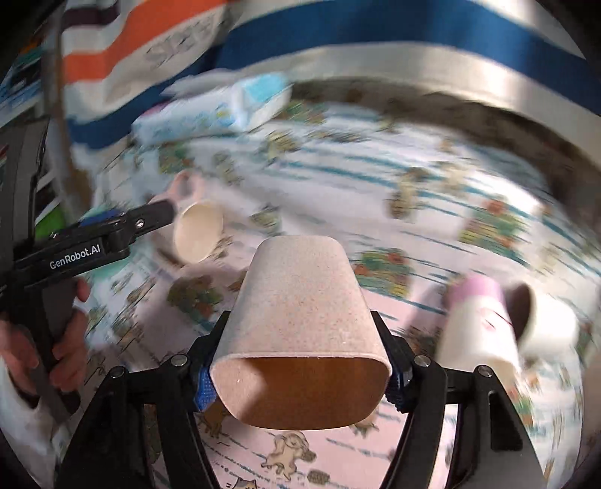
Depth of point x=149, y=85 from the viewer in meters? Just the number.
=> 0.210
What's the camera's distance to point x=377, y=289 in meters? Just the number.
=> 0.257
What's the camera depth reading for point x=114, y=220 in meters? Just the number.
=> 0.096
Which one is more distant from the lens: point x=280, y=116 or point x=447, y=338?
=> point x=280, y=116
